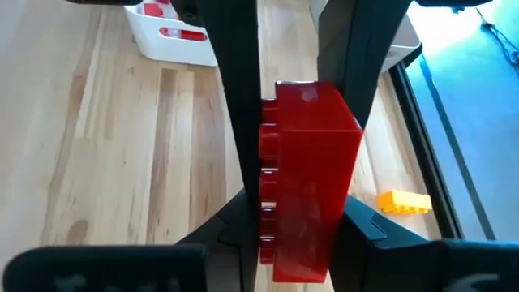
1. To shift a zoomed-in viewing window from the yellow-orange block at (397, 201) over to the red block at (310, 132), would the window move right or left? Return JSON.
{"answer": "left"}
2. To start with the leftmost of the two items in the image, which should the arm pick up, the red block at (310, 132) or the yellow-orange block at (397, 201)? Return JSON.
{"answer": "the red block"}
3. Of the yellow-orange block at (397, 201) and the red block at (310, 132), is the red block at (310, 132) the one that isn't nearer the camera? Return JSON.
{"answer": "no"}
4. A shout from the camera bounces off each object. Which of the yellow-orange block at (397, 201) or the red block at (310, 132) sends its echo back quicker? Return JSON.
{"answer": "the red block"}
